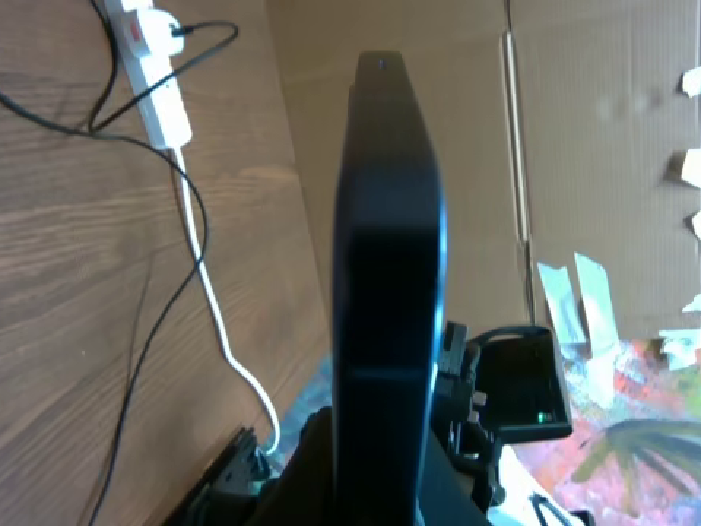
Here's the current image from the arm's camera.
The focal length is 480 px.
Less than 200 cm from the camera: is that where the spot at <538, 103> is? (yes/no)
Yes
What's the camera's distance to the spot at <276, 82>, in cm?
93.9 cm
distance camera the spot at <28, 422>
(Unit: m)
0.402 m
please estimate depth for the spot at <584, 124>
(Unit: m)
0.844 m
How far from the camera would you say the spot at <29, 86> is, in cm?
43.3 cm
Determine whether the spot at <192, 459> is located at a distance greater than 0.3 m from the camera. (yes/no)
Yes
